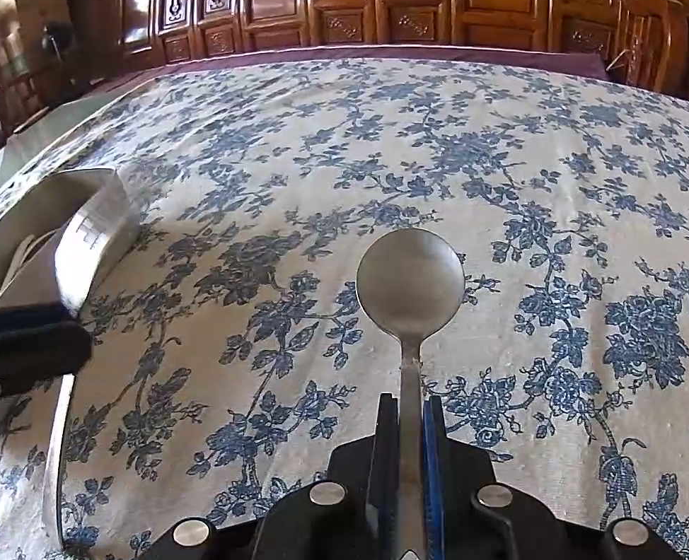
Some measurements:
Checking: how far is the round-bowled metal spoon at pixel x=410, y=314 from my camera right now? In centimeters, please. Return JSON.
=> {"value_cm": 14.9}
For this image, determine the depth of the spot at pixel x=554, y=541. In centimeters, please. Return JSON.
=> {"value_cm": 5.8}
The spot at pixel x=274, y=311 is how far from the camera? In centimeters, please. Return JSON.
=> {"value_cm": 23.2}
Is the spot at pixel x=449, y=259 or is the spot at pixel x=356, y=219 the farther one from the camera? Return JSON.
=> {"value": "spot at pixel x=356, y=219"}
